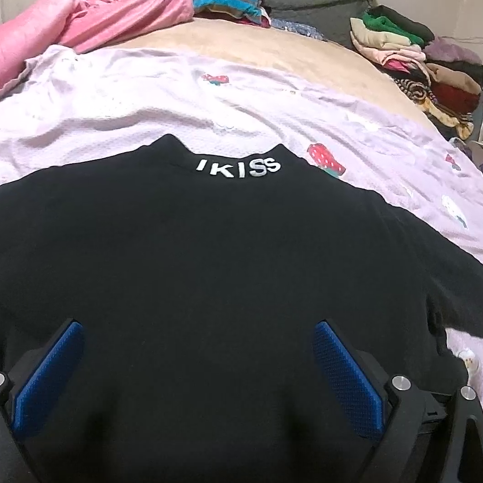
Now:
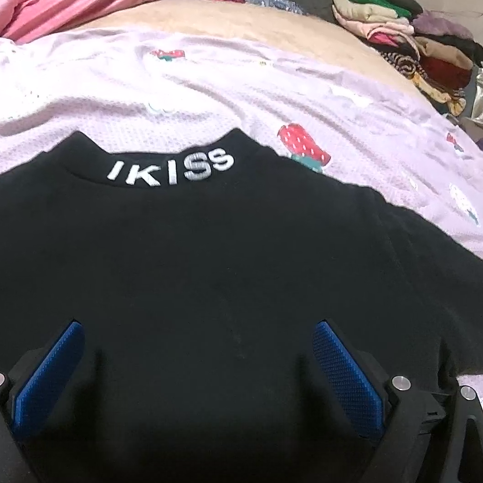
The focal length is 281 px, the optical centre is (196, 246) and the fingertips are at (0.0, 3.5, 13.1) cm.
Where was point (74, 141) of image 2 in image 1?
[167, 140]
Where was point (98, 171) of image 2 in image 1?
[189, 164]
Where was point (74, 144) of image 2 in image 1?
[168, 143]
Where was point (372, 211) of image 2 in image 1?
[375, 208]
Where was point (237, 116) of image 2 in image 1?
[278, 135]
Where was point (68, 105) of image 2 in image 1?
[155, 114]
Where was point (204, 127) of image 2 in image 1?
[256, 142]
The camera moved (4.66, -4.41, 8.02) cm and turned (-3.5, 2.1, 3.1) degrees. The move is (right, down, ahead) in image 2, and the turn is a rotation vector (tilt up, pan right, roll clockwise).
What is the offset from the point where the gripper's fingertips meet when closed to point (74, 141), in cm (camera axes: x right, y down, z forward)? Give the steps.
In image 1: (167, 140)
Lens distortion: too large to triangulate
Depth ≈ 18.5 cm
Right of the camera ≈ -9.1 cm
Down from the camera ≈ -7.8 cm
Offset = (right, down, depth) − fingertips = (-9.1, -7.8, 18.5) − (0.0, 3.5, 13.1) = (-9.1, -11.3, 5.4) cm
Between the fingers? no
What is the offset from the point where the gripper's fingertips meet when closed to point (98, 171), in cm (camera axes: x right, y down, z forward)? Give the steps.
In image 1: (189, 164)
Lens distortion: too large to triangulate
Depth ≈ 18.1 cm
Right of the camera ≈ -6.8 cm
Down from the camera ≈ -5.1 cm
Offset = (right, down, depth) − fingertips = (-6.8, -5.1, 18.1) − (0.0, 3.5, 13.1) = (-6.8, -8.6, 5.0) cm
Between the fingers? no
